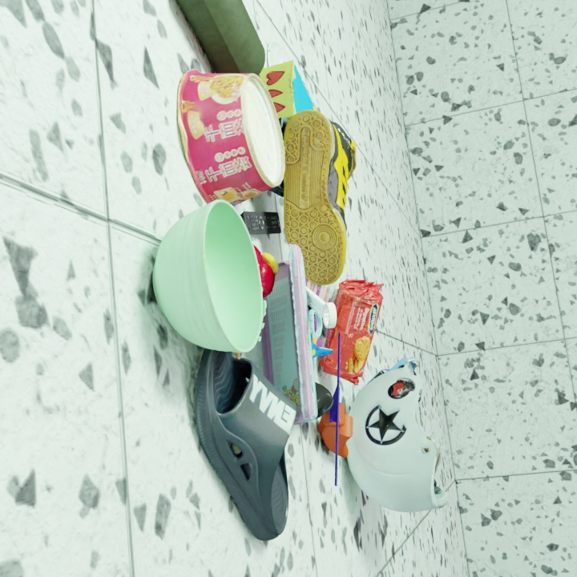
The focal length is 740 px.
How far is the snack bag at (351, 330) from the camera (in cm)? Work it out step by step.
Endpoints: (364, 280), (340, 377)
True size ≈ 16.7 cm
Size in pixels = √((364 - 340)² + (377 - 280)²) = 100 px
Depth = focal length × true size / size in pixels = 740 × 16.7 / 100 = 123.6 cm
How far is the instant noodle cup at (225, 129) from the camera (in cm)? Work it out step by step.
Endpoints: (234, 73), (234, 204)
True size ≈ 16.1 cm
Size in pixels = 204 - 73 = 131 px
Depth = focal length × true size / size in pixels = 740 × 16.1 / 131 = 90.9 cm
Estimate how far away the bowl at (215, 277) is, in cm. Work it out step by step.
Endpoints: (217, 200), (217, 351)
True size ≈ 14.9 cm
Size in pixels = 351 - 200 = 151 px
Depth = focal length × true size / size in pixels = 740 × 14.9 / 151 = 73.0 cm
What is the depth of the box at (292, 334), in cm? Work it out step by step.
Endpoints: (290, 244), (306, 423)
True size ≈ 22.5 cm
Size in pixels = √((306 - 290)² + (423 - 244)²) = 180 px
Depth = focal length × true size / size in pixels = 740 × 22.5 / 180 = 92.5 cm
